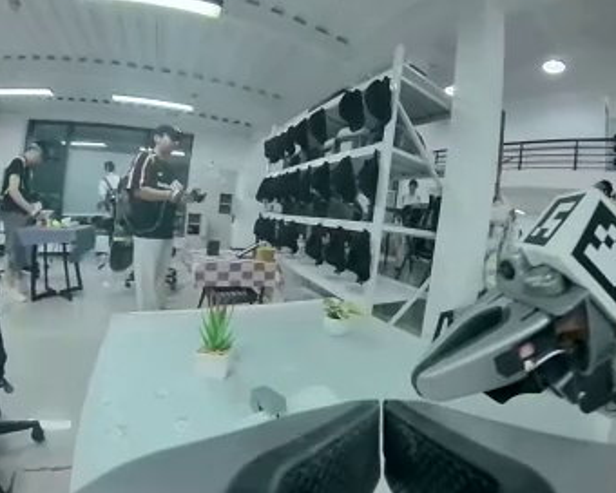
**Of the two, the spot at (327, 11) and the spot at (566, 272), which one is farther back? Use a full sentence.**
Out of the spot at (327, 11) and the spot at (566, 272), the one further from the camera is the spot at (327, 11).

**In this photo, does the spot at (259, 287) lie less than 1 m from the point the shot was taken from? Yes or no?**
no

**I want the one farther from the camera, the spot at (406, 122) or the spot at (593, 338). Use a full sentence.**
Of the pair the spot at (406, 122) and the spot at (593, 338), the one farther out is the spot at (406, 122).

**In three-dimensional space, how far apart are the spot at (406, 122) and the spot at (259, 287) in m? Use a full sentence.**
The spot at (406, 122) and the spot at (259, 287) are 1.66 m apart.

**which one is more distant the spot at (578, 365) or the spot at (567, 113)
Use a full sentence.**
From the camera's viewpoint, the farther of the spot at (578, 365) and the spot at (567, 113) is the spot at (567, 113).

